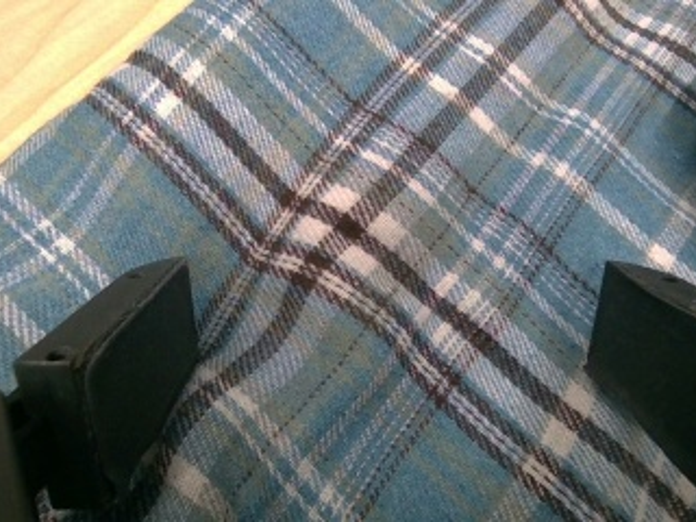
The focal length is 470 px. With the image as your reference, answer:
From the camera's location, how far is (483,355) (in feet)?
0.293

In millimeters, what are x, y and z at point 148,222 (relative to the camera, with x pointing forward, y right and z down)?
(88, -37, -7)

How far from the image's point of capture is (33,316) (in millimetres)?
81

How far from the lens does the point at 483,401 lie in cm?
8.7

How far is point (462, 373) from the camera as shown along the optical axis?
88 mm

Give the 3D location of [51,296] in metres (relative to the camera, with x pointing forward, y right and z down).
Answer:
(0.082, -0.052, 0.006)

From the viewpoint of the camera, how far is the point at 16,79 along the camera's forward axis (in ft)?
0.404

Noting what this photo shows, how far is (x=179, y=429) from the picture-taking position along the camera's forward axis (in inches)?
3.06

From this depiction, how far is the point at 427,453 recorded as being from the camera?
0.277 ft

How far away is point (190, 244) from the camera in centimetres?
9.0

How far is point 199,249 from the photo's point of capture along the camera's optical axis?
0.091 meters
